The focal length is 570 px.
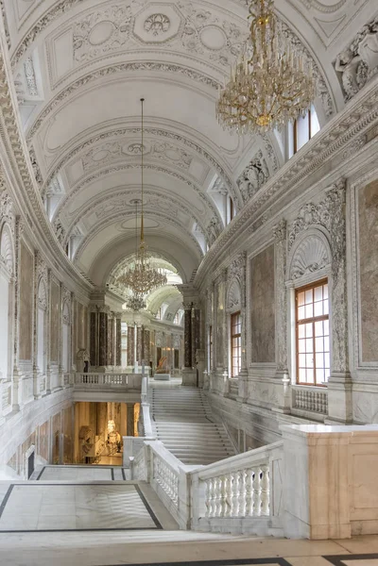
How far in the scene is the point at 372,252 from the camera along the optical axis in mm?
8891

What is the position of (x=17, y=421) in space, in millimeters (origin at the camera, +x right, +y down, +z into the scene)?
(-3815, 3080, 12703)

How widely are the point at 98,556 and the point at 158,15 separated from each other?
35.8ft

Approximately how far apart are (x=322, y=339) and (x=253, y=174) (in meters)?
5.88

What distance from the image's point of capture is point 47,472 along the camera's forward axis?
16.1 metres

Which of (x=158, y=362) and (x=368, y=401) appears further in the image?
(x=158, y=362)

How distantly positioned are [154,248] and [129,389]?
859cm

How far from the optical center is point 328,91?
10.4 m

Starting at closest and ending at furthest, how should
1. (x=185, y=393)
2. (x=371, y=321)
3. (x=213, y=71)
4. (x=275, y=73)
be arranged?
1. (x=275, y=73)
2. (x=371, y=321)
3. (x=213, y=71)
4. (x=185, y=393)

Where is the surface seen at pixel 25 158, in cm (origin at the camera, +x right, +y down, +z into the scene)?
(-337, -259, 1181)

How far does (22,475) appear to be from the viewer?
44.7 ft

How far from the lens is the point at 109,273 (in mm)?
30562

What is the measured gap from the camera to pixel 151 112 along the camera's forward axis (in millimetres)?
16516

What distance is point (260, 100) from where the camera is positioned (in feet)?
23.3

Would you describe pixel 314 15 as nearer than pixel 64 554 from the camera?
No

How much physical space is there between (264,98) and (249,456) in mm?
4248

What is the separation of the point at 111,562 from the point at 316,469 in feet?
5.78

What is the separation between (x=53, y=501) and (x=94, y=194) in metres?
15.0

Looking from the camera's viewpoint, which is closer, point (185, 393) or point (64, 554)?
point (64, 554)

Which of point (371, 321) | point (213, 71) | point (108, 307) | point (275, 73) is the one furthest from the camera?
point (108, 307)

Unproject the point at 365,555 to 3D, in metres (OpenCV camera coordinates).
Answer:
(1.30, 2.02, 4.22)

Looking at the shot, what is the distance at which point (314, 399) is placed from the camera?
1106 centimetres

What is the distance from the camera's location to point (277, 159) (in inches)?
526
